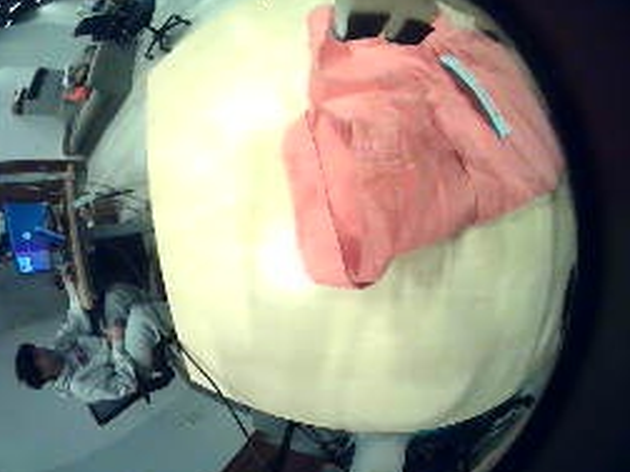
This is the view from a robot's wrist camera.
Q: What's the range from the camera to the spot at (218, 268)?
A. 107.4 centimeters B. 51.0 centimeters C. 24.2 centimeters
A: C
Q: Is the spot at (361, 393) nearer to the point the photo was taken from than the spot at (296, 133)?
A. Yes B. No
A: B
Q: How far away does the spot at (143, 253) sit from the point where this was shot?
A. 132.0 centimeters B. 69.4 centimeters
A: A
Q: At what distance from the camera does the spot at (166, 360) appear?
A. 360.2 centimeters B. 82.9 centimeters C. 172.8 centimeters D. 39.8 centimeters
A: B
